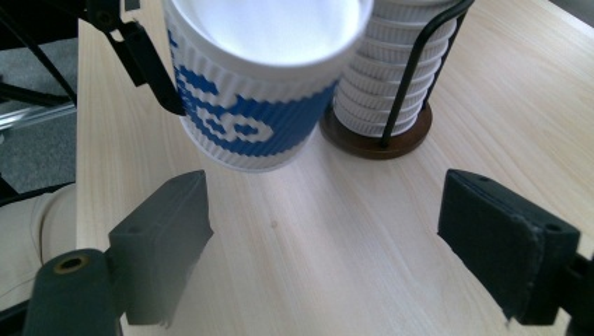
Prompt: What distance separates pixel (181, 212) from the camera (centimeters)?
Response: 7.5

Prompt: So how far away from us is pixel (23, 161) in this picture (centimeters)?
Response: 110.7

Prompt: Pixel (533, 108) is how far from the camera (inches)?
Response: 11.9

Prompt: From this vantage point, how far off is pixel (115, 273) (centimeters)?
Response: 6.5

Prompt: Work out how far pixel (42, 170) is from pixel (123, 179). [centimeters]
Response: 111.6

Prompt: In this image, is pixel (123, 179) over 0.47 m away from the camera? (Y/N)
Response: N

